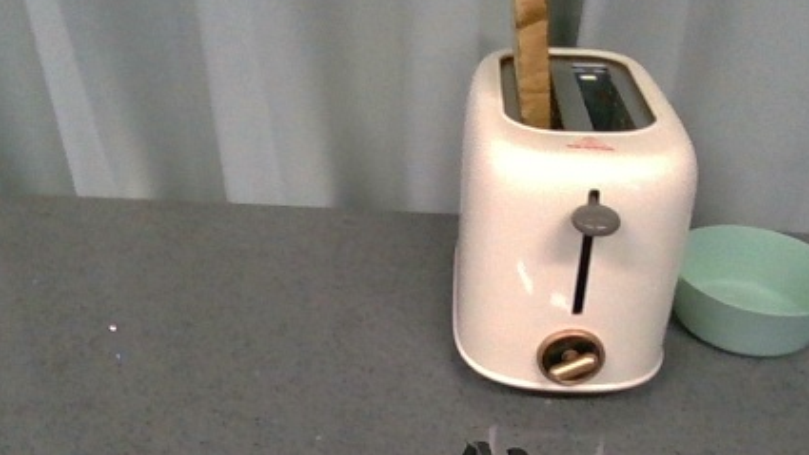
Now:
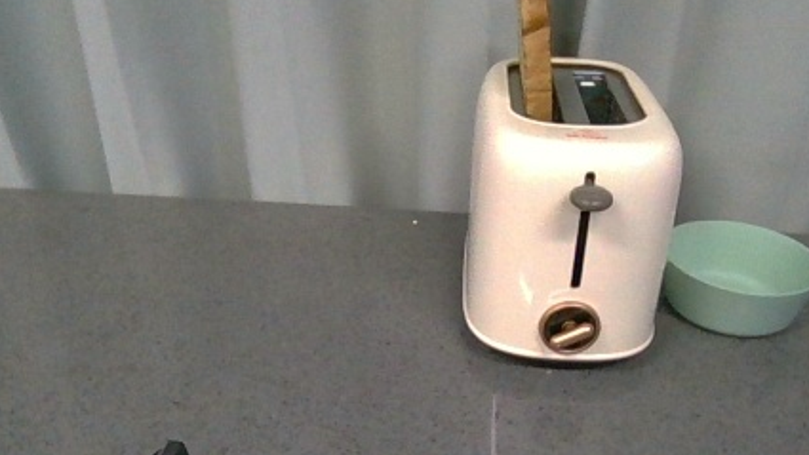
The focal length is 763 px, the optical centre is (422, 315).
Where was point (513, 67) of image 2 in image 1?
[506, 60]
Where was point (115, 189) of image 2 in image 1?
[78, 191]
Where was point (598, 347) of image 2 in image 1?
[602, 377]
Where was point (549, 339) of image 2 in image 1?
[548, 370]
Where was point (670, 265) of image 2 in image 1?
[682, 283]
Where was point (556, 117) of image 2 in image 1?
[555, 119]
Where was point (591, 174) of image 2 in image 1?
[594, 191]
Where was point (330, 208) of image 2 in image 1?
[310, 210]
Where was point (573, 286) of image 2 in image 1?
[575, 313]
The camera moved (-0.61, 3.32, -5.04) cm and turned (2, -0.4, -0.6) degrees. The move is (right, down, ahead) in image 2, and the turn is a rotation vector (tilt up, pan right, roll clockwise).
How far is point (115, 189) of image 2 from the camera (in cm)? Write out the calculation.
Match in image 1: (78, 191)
Lens distortion: small
With the camera's turn undone = (78, 191) rotated by (-2, 0.4, 0.6) degrees = (87, 215)
Shift in x = 87 - 115 = -28 px
Pixels from centre = 87 - 422 = -335 px
Depth = (focal length × move right - pixels from centre × move ahead) / shift = (763 × (-0.61) - (-335) × (-5.04)) / (-28) = (-465.43 - 1688.4) / (-28) = -2153.83 / (-28) = 76.9 cm
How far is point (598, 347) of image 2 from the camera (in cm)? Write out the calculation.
Match in image 1: (602, 377)
Lens distortion: small
With the camera's turn undone = (602, 377) rotated by (-2, 0.4, 0.6) degrees = (607, 406)
Shift in y = 406 - 347 = 59 px
Pixels from centre = 406 - 315 = 91 px
Depth = (focal length × move down - pixels from centre × move ahead) / shift = (763 × 3.32 - 91 × (-5.04)) / 59 = (2533.16 - (-458.64)) / 59 = 2991.8 / 59 = 50.7 cm
